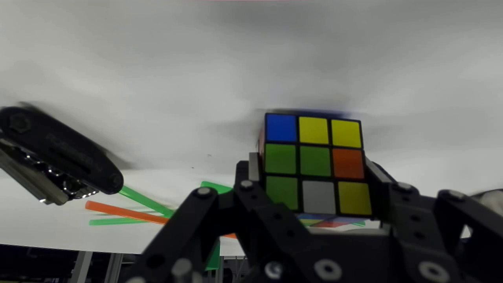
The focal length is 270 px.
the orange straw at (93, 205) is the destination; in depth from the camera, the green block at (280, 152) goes farther
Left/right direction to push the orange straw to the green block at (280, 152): right.
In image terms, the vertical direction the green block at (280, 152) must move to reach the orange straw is down.
